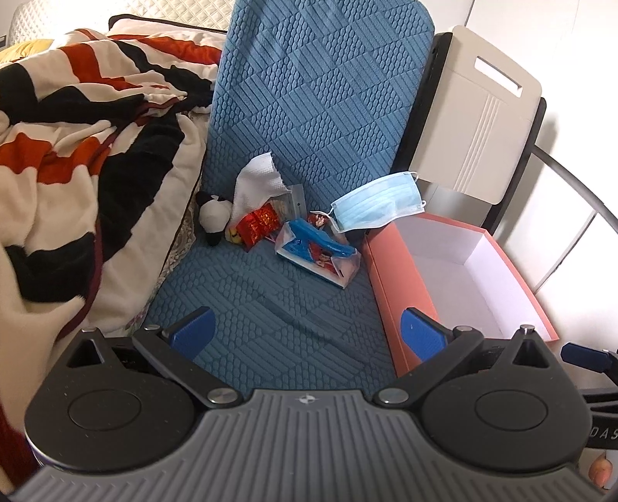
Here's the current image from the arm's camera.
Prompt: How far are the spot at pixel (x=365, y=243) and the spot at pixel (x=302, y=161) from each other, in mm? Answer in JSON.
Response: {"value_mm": 213}

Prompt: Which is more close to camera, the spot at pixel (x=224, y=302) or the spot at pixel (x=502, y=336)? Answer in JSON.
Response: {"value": "spot at pixel (x=224, y=302)"}

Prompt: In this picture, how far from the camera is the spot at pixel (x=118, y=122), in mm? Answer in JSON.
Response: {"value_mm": 382}

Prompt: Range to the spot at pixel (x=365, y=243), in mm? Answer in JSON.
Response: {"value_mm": 603}

